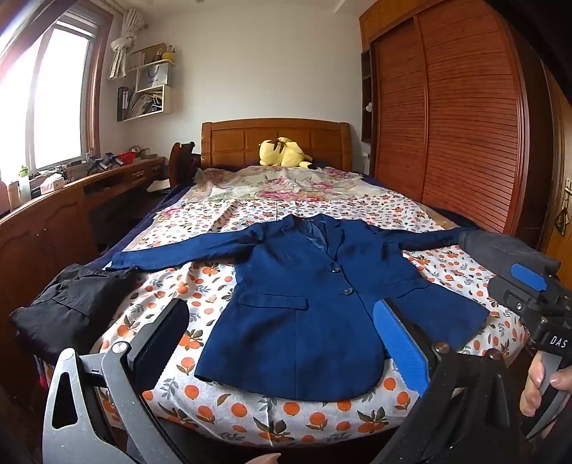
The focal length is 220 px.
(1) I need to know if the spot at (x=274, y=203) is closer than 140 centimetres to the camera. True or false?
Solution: True.
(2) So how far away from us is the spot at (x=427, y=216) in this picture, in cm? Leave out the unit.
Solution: 76.7
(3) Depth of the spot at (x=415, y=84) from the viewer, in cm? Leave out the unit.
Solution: 92.0
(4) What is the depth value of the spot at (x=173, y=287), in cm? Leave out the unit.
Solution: 42.5
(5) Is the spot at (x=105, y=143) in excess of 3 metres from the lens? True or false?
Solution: False.
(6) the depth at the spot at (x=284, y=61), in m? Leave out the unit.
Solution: 1.530
